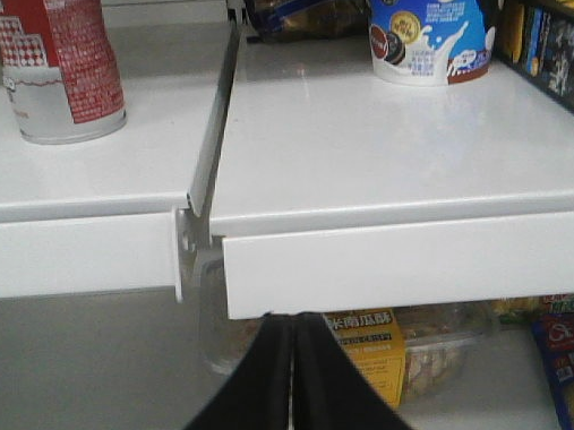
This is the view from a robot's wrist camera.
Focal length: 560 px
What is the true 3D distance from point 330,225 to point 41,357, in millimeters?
486

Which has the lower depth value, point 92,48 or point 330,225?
point 330,225

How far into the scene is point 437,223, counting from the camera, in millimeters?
188

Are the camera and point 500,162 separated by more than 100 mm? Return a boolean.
true

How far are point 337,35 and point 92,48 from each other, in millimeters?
211

